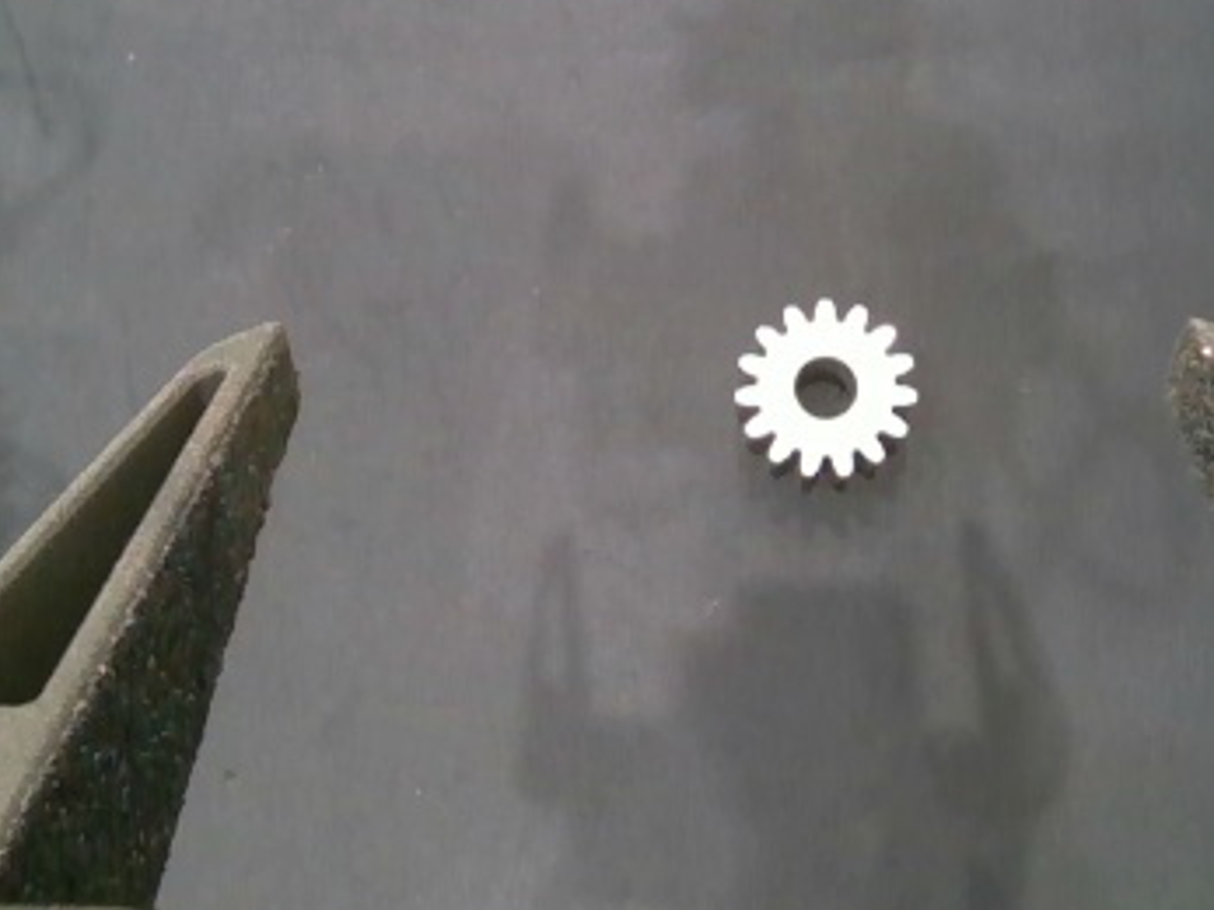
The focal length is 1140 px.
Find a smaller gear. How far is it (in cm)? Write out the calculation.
Pixel: (827, 355)
Opposite edges: (770, 326), (883, 455)
Size in the image = √((883 - 770)² + (455 - 326)²) = 171 px
Real size ≈ 4.0 cm
Distance from the camera = focal length · real size / size in the image = 1140 · 4.0 / 171 = 26.7 cm
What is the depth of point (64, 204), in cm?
32.4
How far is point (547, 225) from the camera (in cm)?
30.8
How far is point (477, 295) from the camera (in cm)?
30.7
